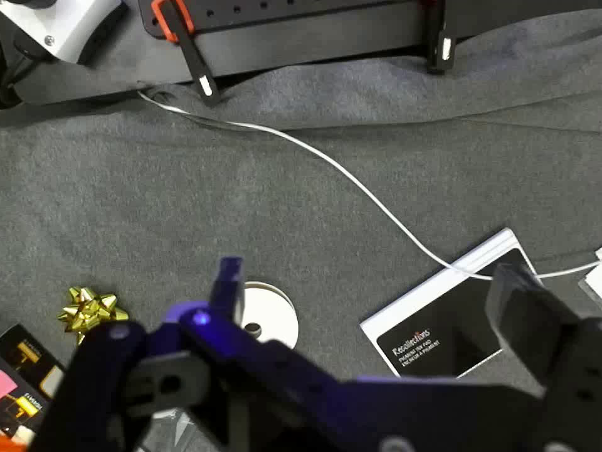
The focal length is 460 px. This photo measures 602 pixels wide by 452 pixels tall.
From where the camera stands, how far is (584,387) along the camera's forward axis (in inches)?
3.48

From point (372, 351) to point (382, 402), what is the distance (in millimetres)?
478

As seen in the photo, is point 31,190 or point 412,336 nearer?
point 31,190

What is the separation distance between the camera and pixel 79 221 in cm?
47.3

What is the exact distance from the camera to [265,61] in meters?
0.44

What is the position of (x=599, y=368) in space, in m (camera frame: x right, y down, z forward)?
(0.060, 0.029, 0.094)

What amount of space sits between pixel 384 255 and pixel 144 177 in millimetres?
270

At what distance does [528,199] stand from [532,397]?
0.47 meters

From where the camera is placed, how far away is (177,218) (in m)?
0.48

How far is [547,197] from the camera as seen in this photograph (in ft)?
1.68

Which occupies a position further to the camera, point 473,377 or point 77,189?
point 473,377

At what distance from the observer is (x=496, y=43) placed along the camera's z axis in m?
0.45

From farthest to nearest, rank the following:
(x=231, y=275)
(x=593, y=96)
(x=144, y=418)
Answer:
1. (x=593, y=96)
2. (x=231, y=275)
3. (x=144, y=418)

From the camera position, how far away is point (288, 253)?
50.3 centimetres

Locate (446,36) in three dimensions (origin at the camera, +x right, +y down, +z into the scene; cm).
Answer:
(13.1, -17.1, 42.1)

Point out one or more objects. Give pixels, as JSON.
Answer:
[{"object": "white cable", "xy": [350, 176]}]

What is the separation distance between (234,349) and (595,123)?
0.53 metres

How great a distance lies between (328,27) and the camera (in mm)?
433
